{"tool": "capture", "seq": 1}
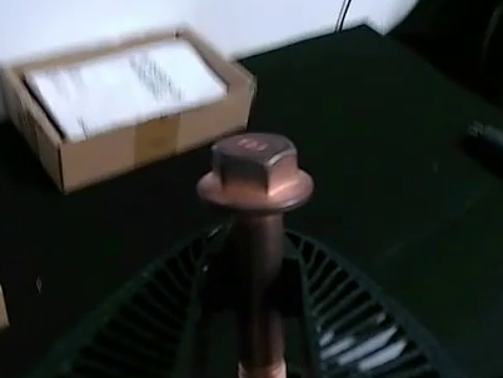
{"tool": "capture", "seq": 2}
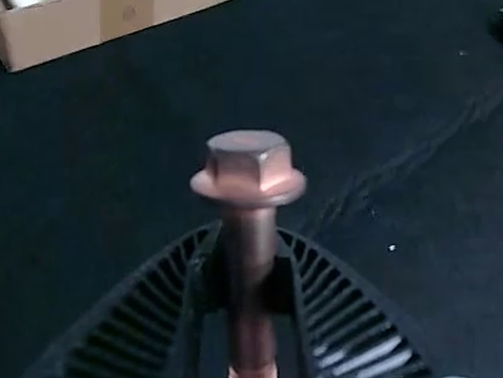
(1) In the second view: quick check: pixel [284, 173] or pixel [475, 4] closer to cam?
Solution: pixel [284, 173]
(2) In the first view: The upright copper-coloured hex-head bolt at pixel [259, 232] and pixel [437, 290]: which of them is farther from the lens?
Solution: pixel [437, 290]
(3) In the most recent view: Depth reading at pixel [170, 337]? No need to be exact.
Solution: ~9 cm
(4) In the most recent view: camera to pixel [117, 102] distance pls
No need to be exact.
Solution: ~35 cm
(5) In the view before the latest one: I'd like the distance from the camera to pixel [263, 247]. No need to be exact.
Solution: ~11 cm
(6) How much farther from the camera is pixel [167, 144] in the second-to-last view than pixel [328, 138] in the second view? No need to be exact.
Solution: 9 cm
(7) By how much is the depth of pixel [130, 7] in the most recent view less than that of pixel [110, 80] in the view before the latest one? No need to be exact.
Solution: 9 cm
